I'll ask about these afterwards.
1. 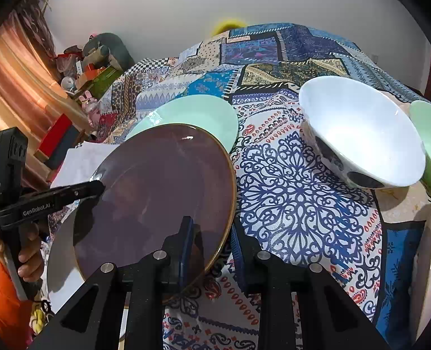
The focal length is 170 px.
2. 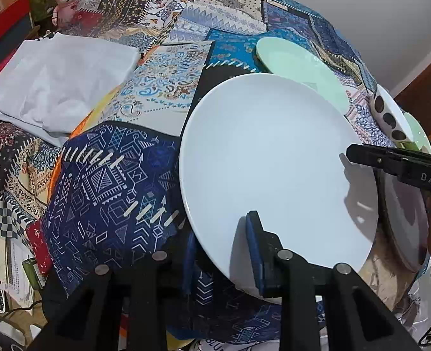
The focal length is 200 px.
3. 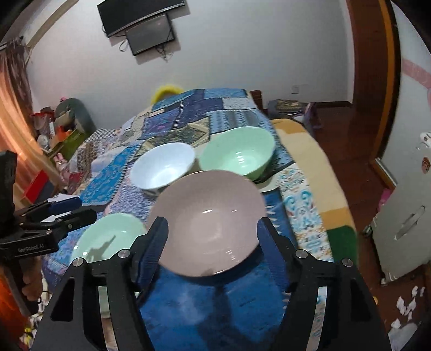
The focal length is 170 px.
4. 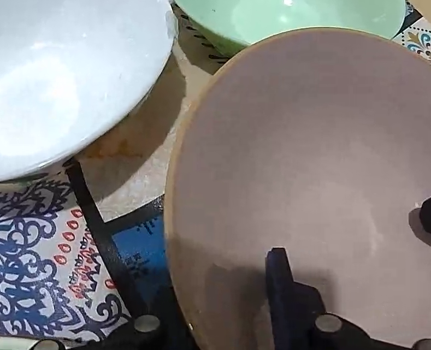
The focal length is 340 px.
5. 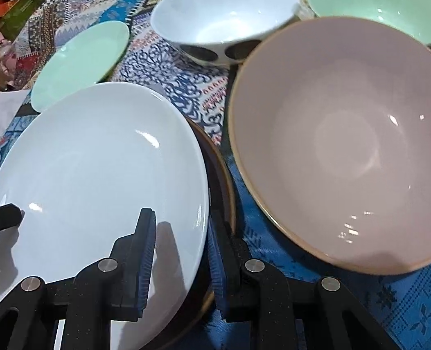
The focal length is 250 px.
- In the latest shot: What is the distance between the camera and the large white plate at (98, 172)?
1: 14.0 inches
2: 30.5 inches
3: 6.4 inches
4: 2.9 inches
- 3
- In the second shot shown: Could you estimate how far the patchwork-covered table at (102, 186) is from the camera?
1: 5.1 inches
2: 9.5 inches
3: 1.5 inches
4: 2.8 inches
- 1
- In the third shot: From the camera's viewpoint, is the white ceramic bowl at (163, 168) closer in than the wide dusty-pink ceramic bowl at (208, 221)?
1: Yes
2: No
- 2
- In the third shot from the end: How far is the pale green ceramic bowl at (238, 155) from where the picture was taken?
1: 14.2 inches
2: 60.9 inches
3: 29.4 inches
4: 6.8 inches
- 1
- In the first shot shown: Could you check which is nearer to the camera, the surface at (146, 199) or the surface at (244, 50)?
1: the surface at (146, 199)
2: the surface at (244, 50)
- 1
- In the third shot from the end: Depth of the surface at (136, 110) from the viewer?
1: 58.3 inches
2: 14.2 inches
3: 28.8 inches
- 1
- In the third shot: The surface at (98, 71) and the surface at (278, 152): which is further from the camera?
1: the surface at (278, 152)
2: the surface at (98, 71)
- 2
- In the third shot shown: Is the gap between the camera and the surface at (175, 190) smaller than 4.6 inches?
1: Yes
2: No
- 2
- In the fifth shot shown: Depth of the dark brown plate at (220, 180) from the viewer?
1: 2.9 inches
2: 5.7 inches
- 2
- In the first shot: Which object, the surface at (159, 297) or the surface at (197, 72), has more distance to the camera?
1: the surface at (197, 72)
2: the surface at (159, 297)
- 1
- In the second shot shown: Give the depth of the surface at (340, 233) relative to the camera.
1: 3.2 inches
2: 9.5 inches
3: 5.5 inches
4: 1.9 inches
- 3
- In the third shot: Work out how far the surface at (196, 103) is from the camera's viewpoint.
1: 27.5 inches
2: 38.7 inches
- 1
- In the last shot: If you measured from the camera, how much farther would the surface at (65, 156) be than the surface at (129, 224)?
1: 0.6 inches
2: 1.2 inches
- 2
